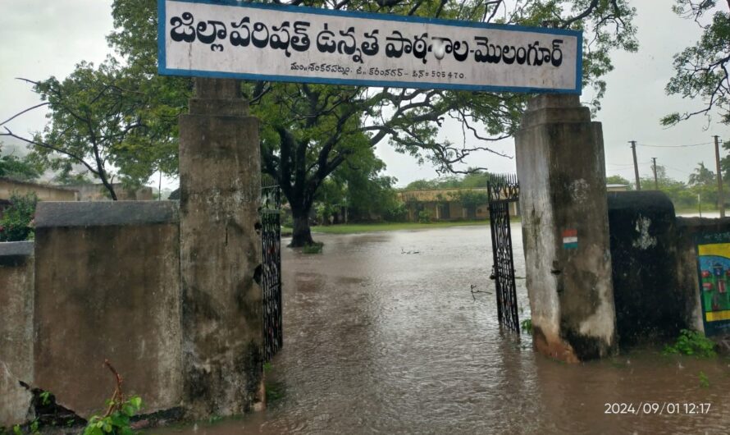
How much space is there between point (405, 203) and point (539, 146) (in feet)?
153

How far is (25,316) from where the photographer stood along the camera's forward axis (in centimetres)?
372

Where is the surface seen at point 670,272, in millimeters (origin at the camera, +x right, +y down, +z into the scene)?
(3860, 699, 5473)

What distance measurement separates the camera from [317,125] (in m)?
18.4

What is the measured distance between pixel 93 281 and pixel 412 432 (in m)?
3.09

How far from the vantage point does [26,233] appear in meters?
10.2

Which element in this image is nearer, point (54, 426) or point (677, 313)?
point (54, 426)

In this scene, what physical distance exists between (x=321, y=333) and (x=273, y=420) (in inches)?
116

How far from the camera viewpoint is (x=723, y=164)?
43594 millimetres

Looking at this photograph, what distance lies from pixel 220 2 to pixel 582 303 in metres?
5.11

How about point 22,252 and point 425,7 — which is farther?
point 425,7

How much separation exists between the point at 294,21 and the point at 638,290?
5160 millimetres

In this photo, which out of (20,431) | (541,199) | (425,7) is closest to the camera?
(20,431)

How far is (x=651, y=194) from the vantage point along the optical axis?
18.6 ft

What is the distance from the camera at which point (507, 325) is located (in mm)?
6750

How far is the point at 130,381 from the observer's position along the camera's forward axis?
3893 mm

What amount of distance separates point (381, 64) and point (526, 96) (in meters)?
6.99

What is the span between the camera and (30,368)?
3.72 m

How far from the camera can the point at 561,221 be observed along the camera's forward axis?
5.14 m

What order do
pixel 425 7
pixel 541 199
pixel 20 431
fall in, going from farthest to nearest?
pixel 425 7 → pixel 541 199 → pixel 20 431

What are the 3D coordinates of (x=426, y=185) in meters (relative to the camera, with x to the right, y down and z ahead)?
(9.65, -4.98, 68.38)

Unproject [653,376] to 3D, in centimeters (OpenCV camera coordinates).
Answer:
(310, 171, 466)

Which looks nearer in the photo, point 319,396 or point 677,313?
point 319,396
